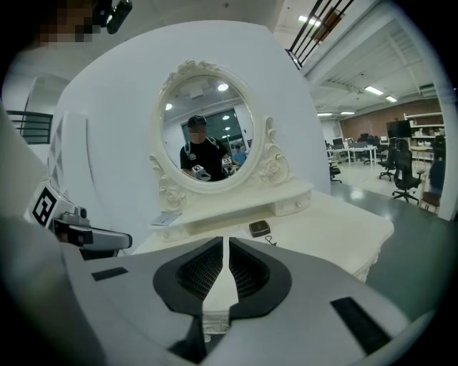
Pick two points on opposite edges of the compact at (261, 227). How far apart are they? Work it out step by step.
Physical size ≈ 6.9 cm
Edge pixels: (249, 231), (269, 226)
Size in pixels = √((269 - 249)² + (231 - 226)²) = 21 px
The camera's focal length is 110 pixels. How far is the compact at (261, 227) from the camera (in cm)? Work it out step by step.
Distance = focal length × physical size / size in pixels = 110 × 6.9 / 21 = 36.1 cm
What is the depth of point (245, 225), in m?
0.426
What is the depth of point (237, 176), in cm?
48.2
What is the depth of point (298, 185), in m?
0.430
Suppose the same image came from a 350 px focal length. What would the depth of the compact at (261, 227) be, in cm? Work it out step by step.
Distance = focal length × physical size / size in pixels = 350 × 6.9 / 21 = 115.0 cm
